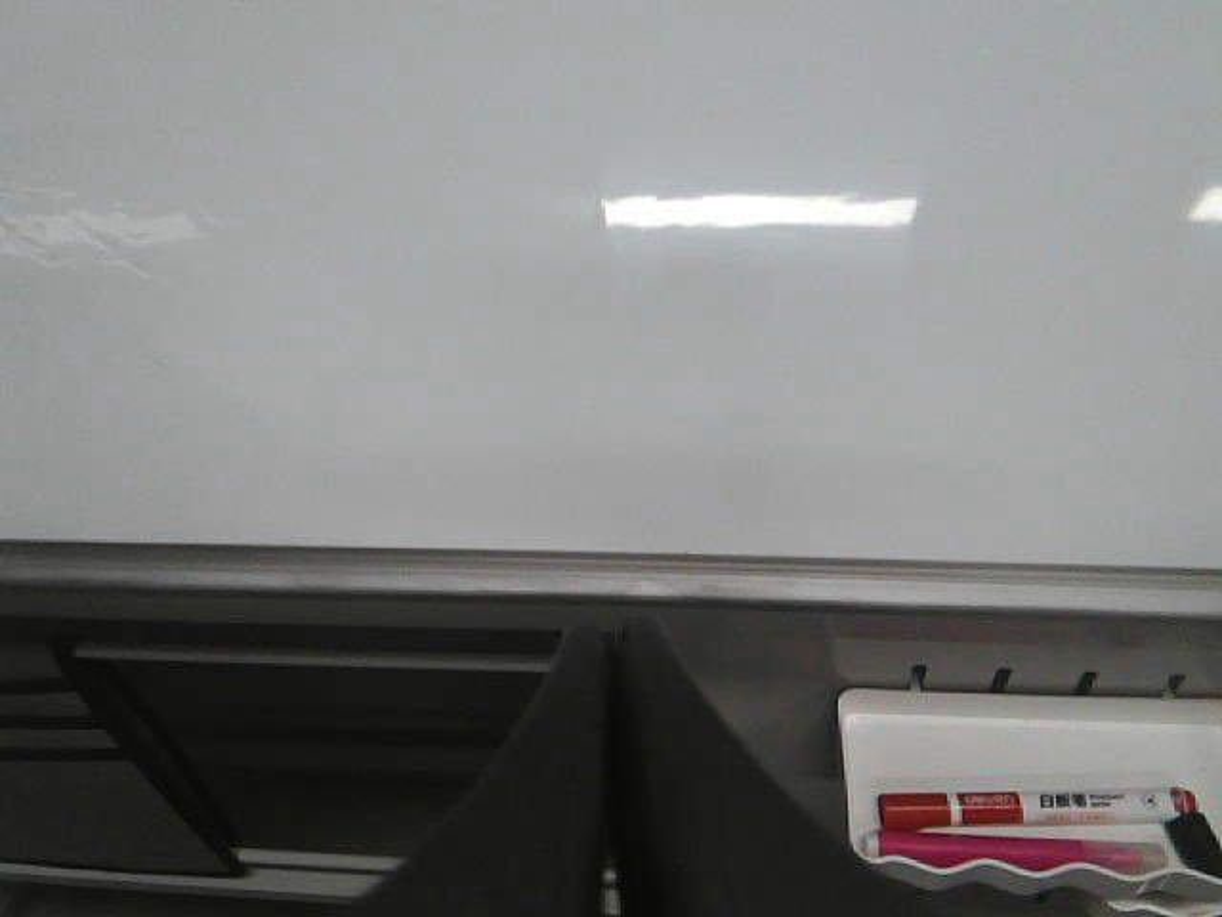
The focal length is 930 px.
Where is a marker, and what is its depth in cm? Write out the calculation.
Pixel: (1037, 854)
Edge pixels: (860, 845), (1167, 861)
Size in the image = sqrt((1167 - 860)**2 + (861 - 845)**2) = 307 px
True size ~ 13.5 cm
Depth = focal length * true size / size in the image = 930 * 13.5 / 307 = 40.9 cm
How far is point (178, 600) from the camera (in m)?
0.41
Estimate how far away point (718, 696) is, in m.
0.48
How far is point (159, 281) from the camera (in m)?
0.37
